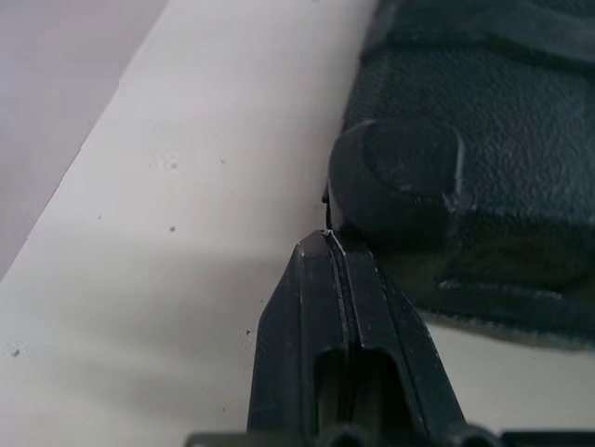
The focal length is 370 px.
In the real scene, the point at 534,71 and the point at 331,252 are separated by 7.1 cm, point to point.
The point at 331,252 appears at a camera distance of 7.9 cm.
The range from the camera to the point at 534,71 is 9.3 cm.
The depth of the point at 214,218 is 14.5 cm.
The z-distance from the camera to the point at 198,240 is 14.3 cm.
